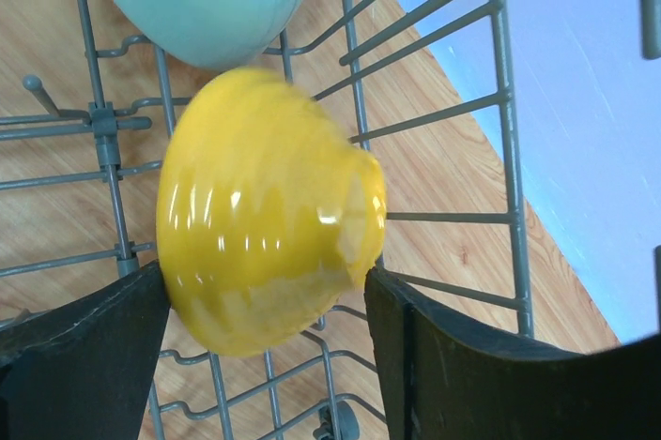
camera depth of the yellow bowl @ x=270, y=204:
5 in
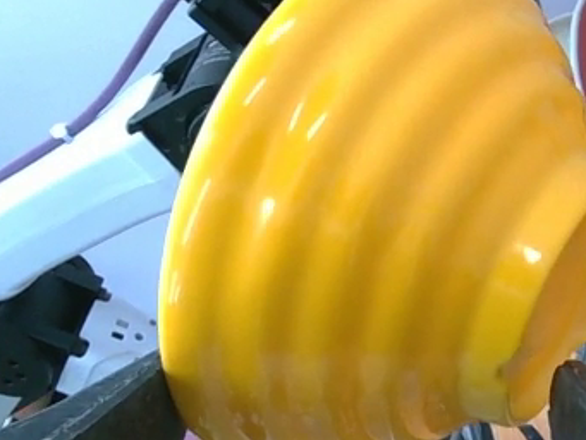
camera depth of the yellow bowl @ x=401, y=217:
5 in
